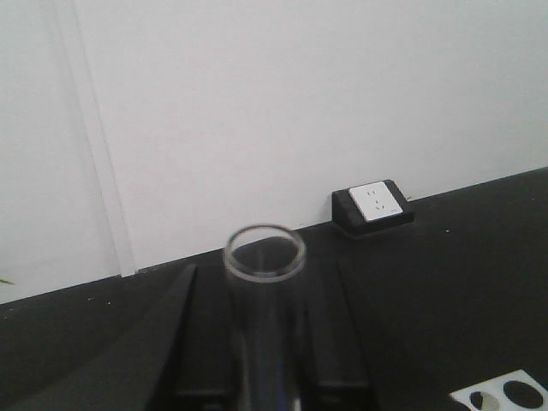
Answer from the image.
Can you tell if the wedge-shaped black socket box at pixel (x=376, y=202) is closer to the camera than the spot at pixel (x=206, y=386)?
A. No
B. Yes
A
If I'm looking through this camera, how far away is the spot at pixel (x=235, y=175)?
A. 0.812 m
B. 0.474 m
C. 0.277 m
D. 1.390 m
A
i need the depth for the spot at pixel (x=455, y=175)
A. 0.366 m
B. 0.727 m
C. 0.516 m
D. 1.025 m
D
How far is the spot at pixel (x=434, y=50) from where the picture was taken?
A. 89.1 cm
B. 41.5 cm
A
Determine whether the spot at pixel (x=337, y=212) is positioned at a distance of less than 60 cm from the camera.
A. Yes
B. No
B
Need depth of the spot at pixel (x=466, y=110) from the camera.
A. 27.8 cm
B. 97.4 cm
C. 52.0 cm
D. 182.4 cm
B
